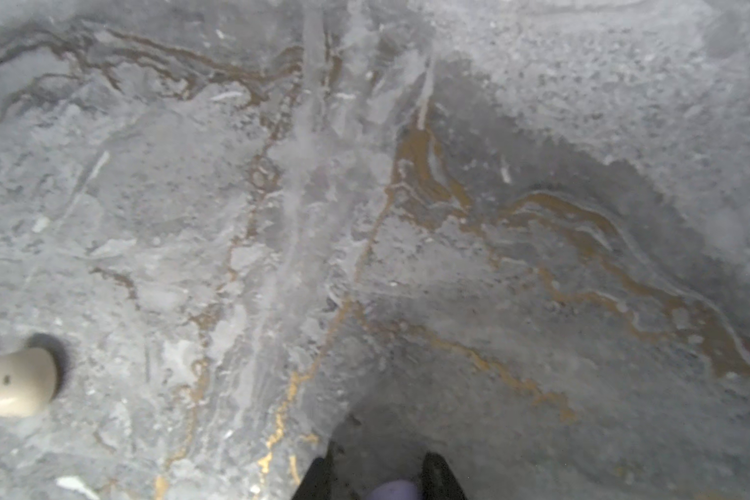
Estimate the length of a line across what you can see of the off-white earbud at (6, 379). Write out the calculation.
Actual size ≈ 1.7 cm
Opposite edges: (6, 354), (6, 416)
Size in pixels = 416 - 354 = 62 px
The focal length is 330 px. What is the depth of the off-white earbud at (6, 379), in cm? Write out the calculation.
Depth = focal length · actual size / size in pixels = 330 · 1.7 / 62 = 9.0 cm
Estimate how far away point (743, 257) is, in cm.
9.8
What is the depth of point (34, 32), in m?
0.112
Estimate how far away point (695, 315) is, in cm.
9.7
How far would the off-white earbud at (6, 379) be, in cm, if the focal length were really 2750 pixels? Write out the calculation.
Depth = focal length · actual size / size in pixels = 2750 · 1.7 / 62 = 75.4 cm
